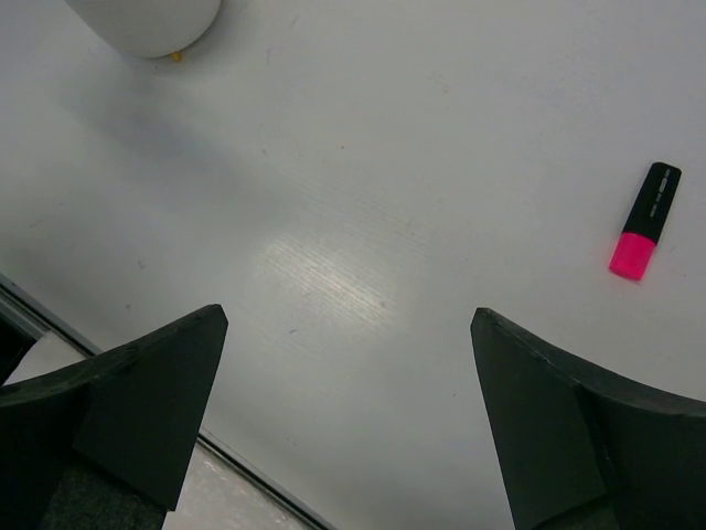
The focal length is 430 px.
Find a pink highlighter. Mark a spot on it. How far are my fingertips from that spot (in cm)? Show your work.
Where the fingertips would meet: at (345, 317), depth ~ 14.9 cm
Pink highlighter: at (644, 220), depth ~ 34.9 cm
Forward = object depth - fingertip depth = 34.9 - 14.9 = 20.0 cm
Right of the fingertips ~ 23.5 cm
Down from the fingertips ~ -5.3 cm
Distance = sqrt(forward**2 + right**2 + down**2) = sqrt(20.0**2 + 23.5**2 + (-5.3)**2) = 31.3 cm
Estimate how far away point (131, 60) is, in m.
0.47
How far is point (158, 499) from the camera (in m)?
0.10
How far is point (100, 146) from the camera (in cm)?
44.9
